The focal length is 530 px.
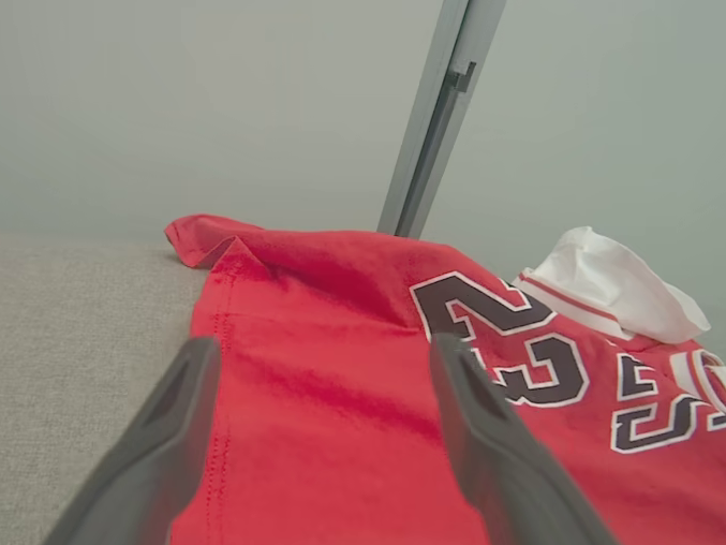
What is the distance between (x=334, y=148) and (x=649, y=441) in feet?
1.59

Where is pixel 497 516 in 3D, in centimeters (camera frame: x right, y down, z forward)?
(1.9, 3.5, 7.3)

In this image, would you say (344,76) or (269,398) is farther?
(344,76)

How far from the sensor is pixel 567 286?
1.197 ft

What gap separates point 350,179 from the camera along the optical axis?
0.68 m

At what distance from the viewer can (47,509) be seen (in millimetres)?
166

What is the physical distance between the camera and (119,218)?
61.6 cm

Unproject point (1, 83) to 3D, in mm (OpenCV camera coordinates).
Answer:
(-364, -192, 516)

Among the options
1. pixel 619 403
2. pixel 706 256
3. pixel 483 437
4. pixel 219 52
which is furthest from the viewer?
pixel 706 256

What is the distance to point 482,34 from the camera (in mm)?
641

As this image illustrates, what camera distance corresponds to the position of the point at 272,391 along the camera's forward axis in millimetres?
241

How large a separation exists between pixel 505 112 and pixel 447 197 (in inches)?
5.06

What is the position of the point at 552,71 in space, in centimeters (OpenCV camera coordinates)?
(23.5, -24.9, 68.2)

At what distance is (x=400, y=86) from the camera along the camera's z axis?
635 mm

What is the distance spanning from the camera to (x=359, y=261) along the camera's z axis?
1.082ft

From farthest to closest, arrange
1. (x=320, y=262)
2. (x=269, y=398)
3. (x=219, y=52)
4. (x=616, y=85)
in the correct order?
1. (x=616, y=85)
2. (x=219, y=52)
3. (x=320, y=262)
4. (x=269, y=398)

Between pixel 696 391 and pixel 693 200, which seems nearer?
pixel 696 391

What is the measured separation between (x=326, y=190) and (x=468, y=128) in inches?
7.80

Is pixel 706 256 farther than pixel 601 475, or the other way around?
pixel 706 256

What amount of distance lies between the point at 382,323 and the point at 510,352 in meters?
0.08

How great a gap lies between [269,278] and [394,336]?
91mm

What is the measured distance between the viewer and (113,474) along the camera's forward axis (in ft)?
0.22

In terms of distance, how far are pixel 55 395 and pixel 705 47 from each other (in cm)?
82.9
